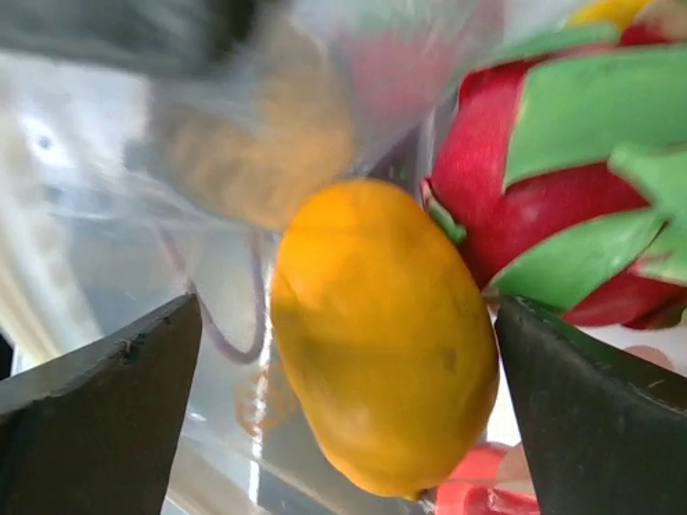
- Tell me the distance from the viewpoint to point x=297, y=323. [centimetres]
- Around 14.6 cm
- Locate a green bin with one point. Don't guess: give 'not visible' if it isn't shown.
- not visible
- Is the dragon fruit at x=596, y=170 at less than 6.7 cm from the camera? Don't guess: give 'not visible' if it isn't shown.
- Nope
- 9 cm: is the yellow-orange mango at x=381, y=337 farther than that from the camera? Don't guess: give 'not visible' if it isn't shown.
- Yep
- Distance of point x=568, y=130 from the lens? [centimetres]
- Around 12.3 cm
